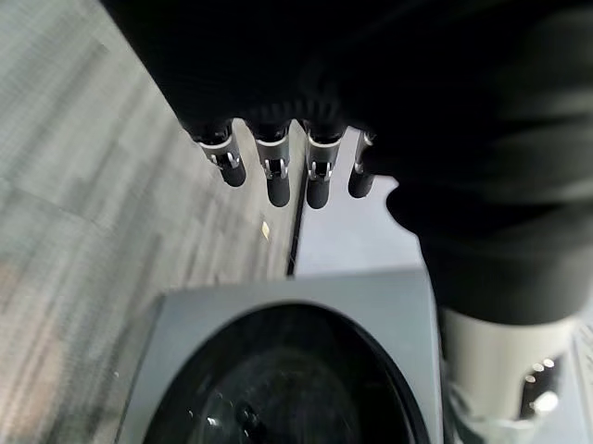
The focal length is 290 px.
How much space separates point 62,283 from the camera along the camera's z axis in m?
0.556

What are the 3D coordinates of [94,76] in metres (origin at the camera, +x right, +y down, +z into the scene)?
(-0.472, -0.367, 0.655)

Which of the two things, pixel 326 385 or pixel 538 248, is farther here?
pixel 326 385

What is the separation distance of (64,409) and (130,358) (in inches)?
5.26

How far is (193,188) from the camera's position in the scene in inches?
33.52

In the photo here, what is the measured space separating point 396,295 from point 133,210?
0.621 meters

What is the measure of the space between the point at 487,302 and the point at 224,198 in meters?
0.938

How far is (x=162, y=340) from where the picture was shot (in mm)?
609

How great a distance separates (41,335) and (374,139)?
69.7cm

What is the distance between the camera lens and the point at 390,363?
0.377 meters

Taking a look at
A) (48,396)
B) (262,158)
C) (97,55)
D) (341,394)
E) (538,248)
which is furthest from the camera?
(97,55)

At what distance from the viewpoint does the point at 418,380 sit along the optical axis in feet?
1.206

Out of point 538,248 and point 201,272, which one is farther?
point 201,272

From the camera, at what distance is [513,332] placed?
6.5cm

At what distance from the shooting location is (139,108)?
741 mm

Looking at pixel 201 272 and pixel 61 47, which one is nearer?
pixel 61 47

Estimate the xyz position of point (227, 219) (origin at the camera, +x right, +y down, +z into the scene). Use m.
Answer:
(-0.246, -0.062, 0.944)

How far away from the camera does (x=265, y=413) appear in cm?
44.2

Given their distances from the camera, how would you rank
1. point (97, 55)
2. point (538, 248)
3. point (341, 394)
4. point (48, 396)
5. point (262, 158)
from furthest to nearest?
point (97, 55) > point (48, 396) > point (341, 394) > point (262, 158) > point (538, 248)

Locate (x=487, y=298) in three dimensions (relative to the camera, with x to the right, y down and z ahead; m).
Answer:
(0.040, 0.013, 0.063)

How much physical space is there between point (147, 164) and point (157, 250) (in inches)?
8.70

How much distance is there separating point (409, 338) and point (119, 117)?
2.552 ft

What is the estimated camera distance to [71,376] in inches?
21.73
